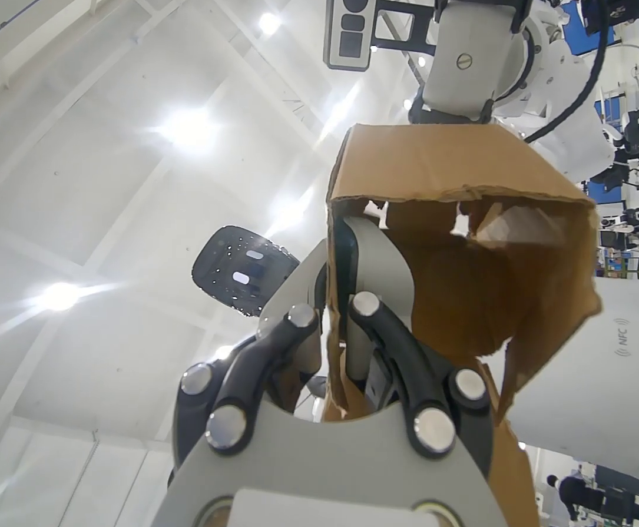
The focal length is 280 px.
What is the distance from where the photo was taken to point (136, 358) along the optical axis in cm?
370.3

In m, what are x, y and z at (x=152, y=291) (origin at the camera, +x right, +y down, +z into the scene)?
(-2.097, 0.358, 3.613)

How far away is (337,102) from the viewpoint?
408.5 cm

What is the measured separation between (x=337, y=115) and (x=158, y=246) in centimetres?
314.3

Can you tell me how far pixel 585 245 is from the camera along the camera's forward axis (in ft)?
0.295

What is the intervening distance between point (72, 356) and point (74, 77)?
127.10 inches

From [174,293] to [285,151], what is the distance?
245.9 centimetres

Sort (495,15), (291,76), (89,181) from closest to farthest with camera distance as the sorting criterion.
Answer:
(495,15) < (89,181) < (291,76)

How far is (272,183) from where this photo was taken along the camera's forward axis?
12.997 feet

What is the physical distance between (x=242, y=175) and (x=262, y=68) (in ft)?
4.877

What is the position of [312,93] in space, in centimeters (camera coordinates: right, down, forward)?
(-7.1, -246.4, 390.8)

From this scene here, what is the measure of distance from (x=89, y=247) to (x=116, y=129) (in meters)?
1.422

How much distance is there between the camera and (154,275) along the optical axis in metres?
3.592

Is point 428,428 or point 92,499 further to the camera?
point 92,499

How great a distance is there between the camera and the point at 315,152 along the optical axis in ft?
13.418

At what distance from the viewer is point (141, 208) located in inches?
133.44

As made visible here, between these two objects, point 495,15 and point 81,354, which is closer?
point 495,15

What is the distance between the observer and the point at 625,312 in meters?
0.277

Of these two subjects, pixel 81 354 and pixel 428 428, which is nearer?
pixel 428 428

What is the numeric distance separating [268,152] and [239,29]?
1.604 metres

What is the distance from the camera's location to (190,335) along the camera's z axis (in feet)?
12.785

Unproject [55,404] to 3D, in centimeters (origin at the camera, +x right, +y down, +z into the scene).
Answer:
(-326.2, 175.3, 343.1)

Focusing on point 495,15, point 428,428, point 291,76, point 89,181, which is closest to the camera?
point 428,428
